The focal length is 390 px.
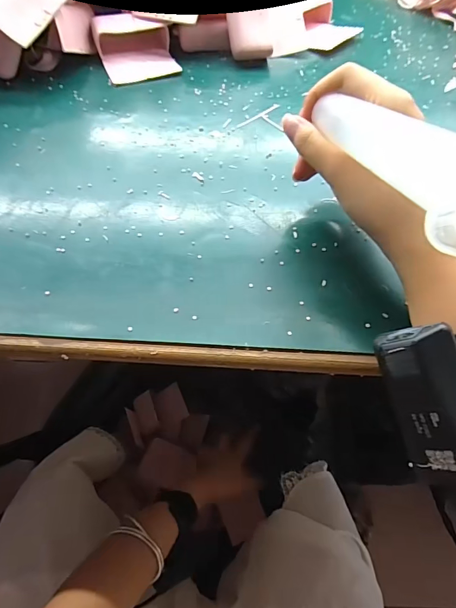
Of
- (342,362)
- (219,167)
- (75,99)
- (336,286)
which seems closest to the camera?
(342,362)

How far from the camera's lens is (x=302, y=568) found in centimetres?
38.8

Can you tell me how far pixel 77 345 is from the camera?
22.5 centimetres

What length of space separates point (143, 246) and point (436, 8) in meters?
0.501

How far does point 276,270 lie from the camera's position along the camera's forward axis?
26.1 centimetres

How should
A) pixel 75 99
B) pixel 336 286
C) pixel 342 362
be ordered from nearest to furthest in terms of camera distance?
1. pixel 342 362
2. pixel 336 286
3. pixel 75 99

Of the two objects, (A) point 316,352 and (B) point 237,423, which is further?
(B) point 237,423

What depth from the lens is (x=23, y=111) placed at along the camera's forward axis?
345 millimetres

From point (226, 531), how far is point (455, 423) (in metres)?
0.504

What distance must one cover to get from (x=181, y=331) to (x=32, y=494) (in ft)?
1.124

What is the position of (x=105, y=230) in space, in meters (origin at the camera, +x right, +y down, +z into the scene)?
(-0.086, -0.051, 0.273)

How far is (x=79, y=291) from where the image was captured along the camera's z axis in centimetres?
24.5

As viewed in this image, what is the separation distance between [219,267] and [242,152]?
125mm

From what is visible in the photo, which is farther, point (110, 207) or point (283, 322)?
point (110, 207)

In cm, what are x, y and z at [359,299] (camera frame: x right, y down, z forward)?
(8.4, -0.3, 25.0)

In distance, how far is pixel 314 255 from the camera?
0.268m

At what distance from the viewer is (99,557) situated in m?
0.355

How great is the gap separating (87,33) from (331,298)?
1.167 ft

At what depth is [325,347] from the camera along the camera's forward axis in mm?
228

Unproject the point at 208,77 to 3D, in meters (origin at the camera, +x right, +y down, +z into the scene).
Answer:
(-0.020, -0.224, 0.387)

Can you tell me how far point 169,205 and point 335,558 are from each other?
15.06 inches

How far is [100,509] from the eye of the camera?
45.9cm

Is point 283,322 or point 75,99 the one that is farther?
point 75,99
